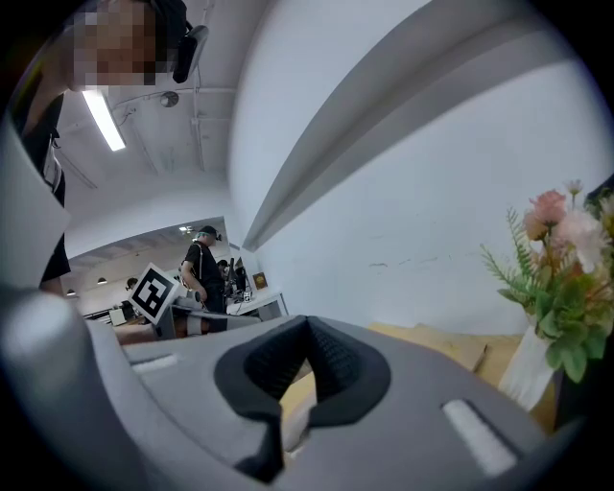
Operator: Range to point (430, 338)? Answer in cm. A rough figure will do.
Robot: About 30 cm from the camera.
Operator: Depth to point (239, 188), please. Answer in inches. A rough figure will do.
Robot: Somewhere near 61 in.
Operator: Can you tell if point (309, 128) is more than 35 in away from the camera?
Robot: no
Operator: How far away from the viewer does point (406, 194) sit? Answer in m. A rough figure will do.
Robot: Its depth is about 0.38 m.
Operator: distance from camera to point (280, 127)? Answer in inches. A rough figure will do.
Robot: The depth is 21 in.
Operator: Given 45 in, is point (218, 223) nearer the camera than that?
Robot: no
